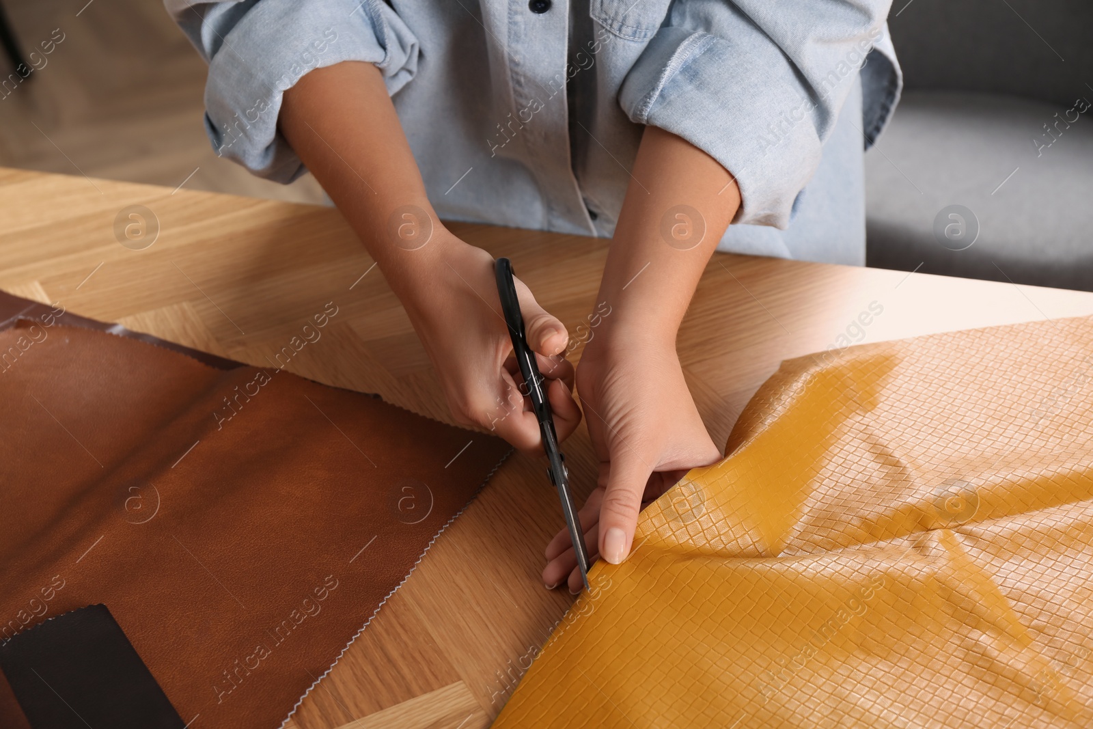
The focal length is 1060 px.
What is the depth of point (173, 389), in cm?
70.3
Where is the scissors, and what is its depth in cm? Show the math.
Pixel: (540, 409)
Endpoints: (501, 258), (586, 586)
Apparent size = sqrt((586 - 501)^2 + (586 - 258)^2) = 339 px
Real size: about 19.0 cm
Depth = focal length * real size / apparent size = 1060 * 19.0 / 339 = 59.4 cm
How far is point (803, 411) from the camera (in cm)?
62.3
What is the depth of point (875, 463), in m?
0.60
